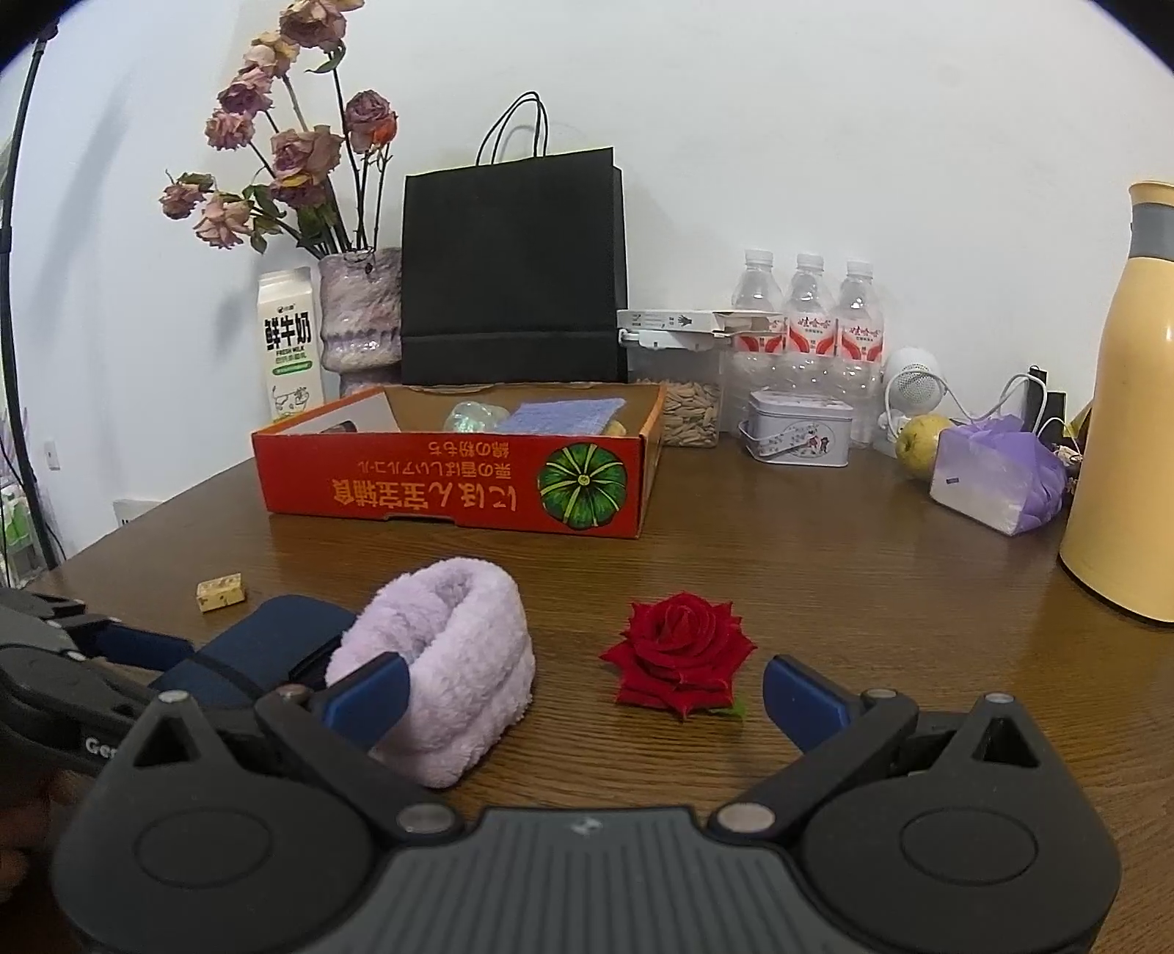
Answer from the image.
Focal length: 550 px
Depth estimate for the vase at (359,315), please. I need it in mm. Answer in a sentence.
From the viewpoint of this photo, the vase at (359,315) is 565mm away.
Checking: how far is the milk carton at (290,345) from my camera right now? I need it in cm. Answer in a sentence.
Relative to the camera, the milk carton at (290,345) sits at a depth of 56.2cm.
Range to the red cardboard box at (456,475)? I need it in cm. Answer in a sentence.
The distance between the lens and the red cardboard box at (456,475) is 36.8cm.
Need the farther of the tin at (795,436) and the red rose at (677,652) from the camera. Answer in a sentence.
Of the tin at (795,436) and the red rose at (677,652), the more distant from the viewpoint is the tin.
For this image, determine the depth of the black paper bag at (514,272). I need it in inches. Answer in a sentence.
The camera is separated from the black paper bag at (514,272) by 20.9in.
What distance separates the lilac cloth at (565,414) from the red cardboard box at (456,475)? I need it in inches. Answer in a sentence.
The 3D distance between the lilac cloth at (565,414) and the red cardboard box at (456,475) comes to 4.7in.
